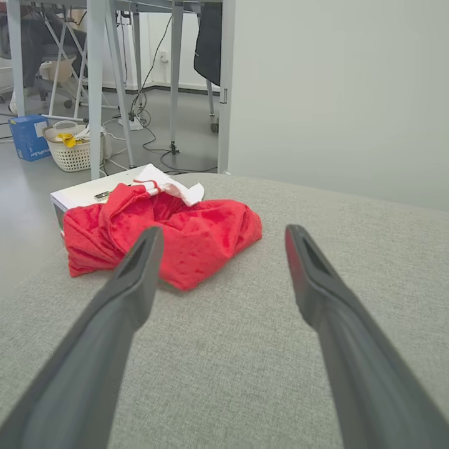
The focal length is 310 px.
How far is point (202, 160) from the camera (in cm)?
148.6
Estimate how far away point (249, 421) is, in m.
0.185
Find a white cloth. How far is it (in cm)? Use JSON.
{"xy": [158, 186], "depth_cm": 31.1}
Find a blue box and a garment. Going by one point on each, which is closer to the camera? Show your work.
Blue box: at (28, 125), depth ≈ 131.9 cm
Garment: at (111, 231), depth ≈ 26.6 cm
Comparison: 26.6 < 131.9
Closer to the camera: garment
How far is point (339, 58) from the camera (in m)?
0.557
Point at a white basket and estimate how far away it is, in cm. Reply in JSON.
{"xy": [72, 158], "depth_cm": 123.9}
